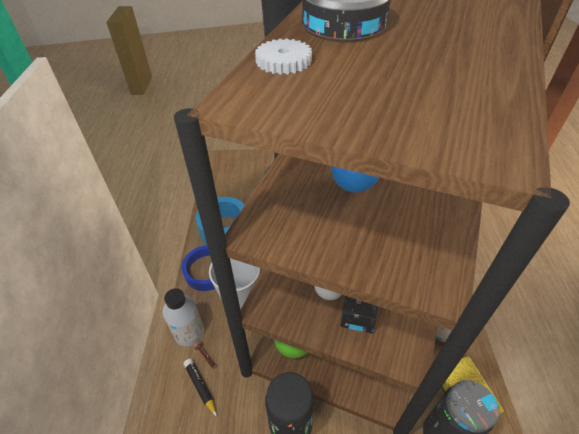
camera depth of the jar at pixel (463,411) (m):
0.483
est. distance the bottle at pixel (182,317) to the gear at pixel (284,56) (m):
0.441
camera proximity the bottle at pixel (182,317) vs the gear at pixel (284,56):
gear
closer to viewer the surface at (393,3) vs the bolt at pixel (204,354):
surface at (393,3)
